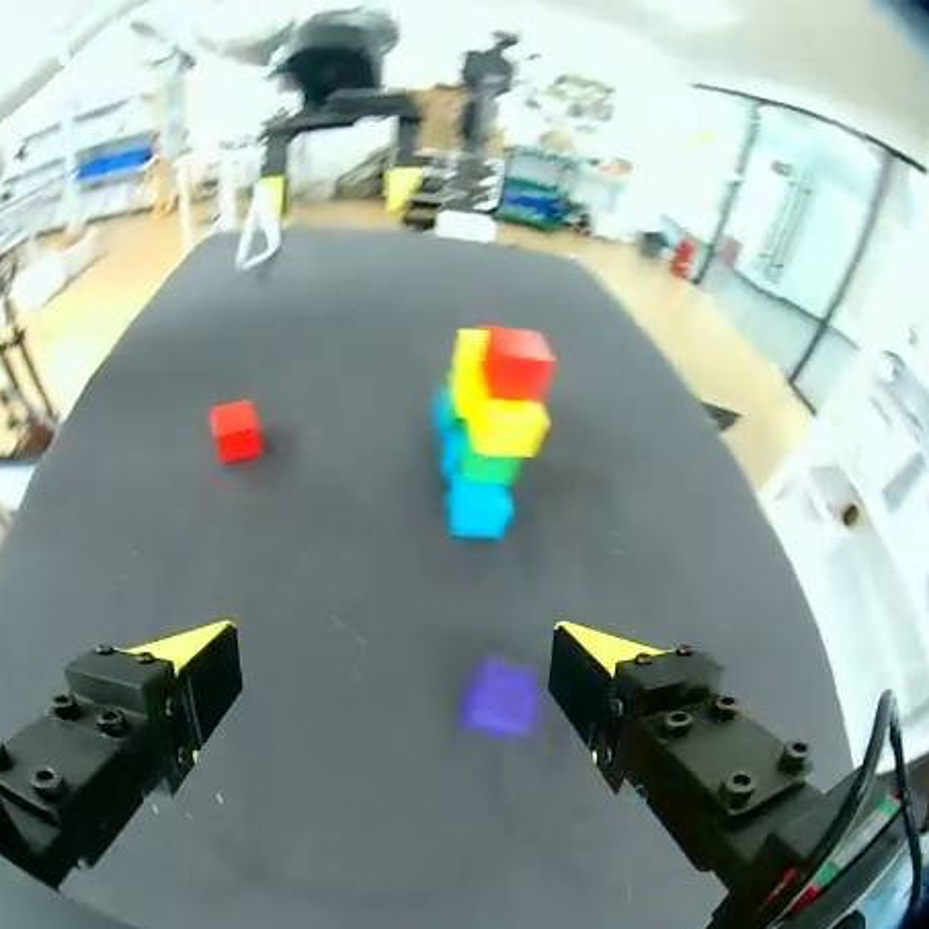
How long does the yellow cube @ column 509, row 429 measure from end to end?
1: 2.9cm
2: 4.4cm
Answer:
2
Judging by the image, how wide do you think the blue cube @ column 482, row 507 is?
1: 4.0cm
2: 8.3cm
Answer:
1
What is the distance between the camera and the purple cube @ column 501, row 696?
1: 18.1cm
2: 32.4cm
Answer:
1
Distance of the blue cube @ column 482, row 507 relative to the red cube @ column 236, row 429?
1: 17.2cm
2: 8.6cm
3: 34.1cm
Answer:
1
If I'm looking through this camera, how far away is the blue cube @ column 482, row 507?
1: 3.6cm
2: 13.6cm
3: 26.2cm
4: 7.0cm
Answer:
3
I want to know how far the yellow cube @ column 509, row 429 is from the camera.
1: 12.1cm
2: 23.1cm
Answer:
2
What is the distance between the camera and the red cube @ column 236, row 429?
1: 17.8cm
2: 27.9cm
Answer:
2
